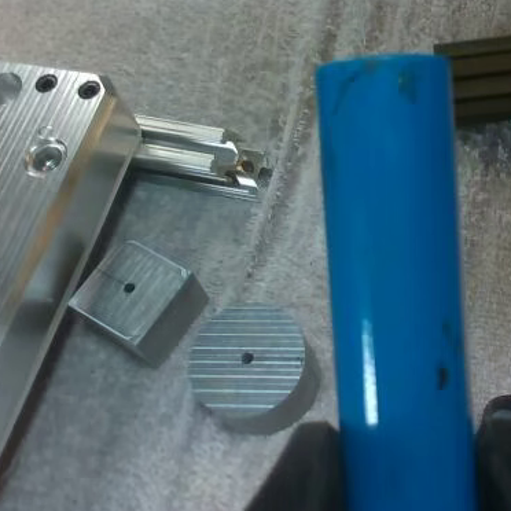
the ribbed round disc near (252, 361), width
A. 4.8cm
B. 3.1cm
A
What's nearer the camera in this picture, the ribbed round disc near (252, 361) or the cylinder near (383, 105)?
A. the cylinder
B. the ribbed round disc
A
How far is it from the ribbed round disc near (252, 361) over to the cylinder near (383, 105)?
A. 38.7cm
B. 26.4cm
B
